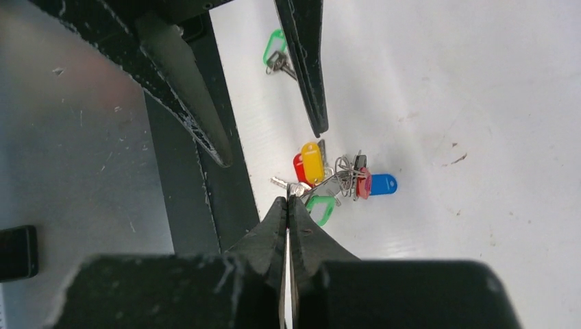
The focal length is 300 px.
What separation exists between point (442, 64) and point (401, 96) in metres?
0.05

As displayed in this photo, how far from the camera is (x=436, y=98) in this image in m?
0.32

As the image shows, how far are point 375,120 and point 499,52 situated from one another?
0.14 metres

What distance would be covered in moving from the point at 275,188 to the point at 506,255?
0.25m

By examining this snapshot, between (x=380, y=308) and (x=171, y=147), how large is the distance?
417mm

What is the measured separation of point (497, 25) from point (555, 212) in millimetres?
198

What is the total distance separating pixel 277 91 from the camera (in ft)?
1.21

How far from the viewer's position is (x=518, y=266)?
0.28 meters

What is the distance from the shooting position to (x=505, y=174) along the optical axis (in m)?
0.29

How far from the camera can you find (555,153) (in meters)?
0.28

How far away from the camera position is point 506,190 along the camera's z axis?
0.959ft

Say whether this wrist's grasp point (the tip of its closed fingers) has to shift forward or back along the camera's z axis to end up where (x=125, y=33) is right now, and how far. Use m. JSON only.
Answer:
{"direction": "back", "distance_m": 0.049}

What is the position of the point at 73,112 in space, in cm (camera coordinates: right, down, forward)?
(-34.2, -8.6, 46.1)

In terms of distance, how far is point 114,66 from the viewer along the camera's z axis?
0.45 meters

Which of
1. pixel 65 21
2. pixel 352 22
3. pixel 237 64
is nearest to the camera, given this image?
pixel 65 21

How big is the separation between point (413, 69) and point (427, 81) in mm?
21

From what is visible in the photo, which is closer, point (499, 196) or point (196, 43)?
point (499, 196)

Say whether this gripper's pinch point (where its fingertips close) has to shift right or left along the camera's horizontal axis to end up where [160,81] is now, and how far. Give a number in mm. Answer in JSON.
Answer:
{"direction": "left", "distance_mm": 50}

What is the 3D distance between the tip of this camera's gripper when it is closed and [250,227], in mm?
230

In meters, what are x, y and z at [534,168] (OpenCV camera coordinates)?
(0.240, 0.001, 0.288)

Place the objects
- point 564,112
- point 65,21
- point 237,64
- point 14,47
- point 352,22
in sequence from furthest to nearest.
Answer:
point 14,47
point 237,64
point 352,22
point 564,112
point 65,21

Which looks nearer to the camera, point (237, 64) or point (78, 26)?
point (78, 26)

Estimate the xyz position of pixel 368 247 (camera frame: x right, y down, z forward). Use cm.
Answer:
(8.5, 8.9, 32.5)

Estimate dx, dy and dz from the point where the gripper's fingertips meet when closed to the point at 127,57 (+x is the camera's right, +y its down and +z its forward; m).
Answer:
(-0.058, -0.057, -0.044)

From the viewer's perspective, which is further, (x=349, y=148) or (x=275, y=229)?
(x=349, y=148)

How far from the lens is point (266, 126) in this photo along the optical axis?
0.37 meters

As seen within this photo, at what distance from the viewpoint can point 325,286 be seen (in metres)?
0.03
